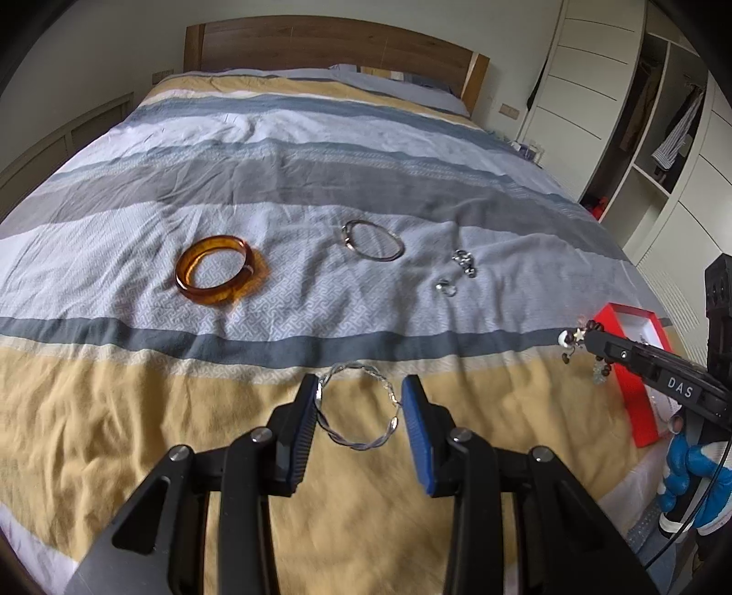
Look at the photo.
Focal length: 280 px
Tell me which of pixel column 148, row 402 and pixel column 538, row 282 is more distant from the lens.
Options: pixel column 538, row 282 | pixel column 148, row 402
pixel column 538, row 282

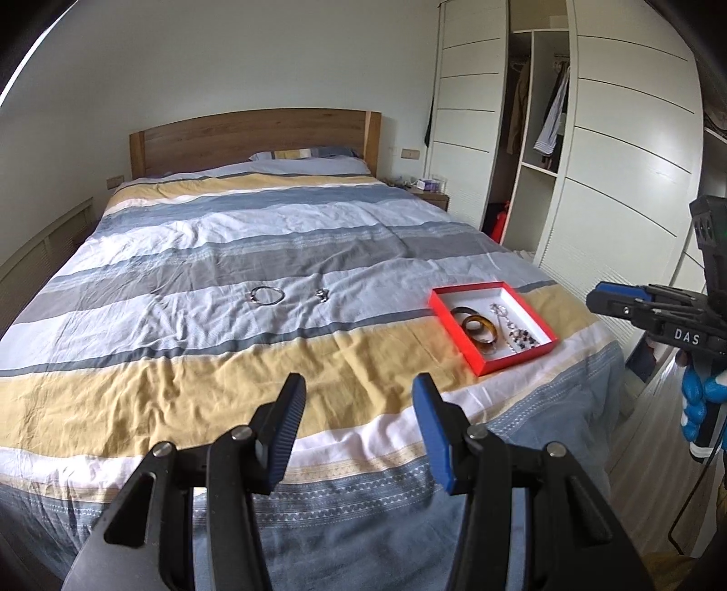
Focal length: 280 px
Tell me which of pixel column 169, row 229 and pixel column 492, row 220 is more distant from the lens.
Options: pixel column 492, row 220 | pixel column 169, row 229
pixel column 492, row 220

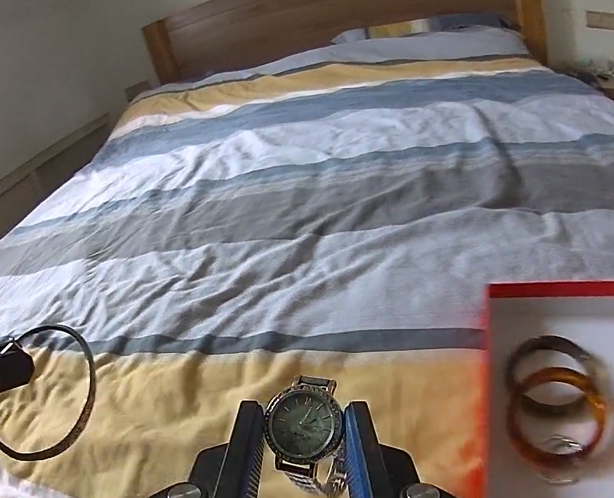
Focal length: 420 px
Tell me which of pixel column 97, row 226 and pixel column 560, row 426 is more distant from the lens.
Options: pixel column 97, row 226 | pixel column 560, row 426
pixel column 97, row 226

